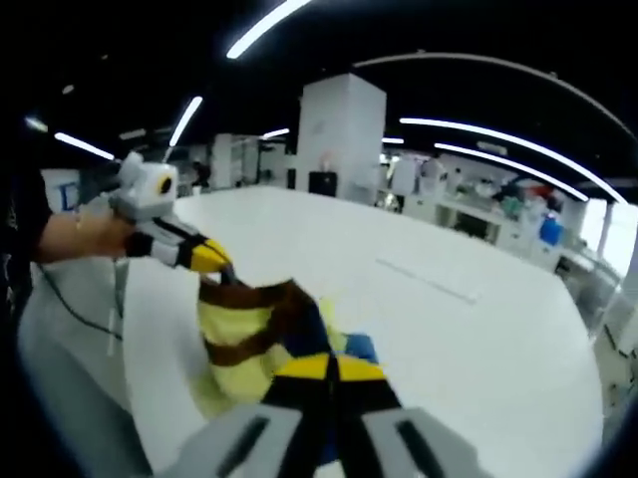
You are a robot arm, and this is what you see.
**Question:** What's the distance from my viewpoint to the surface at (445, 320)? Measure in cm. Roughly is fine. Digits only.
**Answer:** 32

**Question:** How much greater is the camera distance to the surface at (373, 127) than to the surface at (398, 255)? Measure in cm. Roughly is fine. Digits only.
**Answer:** 224

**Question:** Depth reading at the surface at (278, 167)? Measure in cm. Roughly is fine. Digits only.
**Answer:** 552

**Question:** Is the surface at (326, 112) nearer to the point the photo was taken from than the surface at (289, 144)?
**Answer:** Yes.

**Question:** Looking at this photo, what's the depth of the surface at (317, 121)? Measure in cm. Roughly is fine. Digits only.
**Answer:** 266

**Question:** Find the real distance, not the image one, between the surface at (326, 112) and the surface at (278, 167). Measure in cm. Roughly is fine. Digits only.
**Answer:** 334

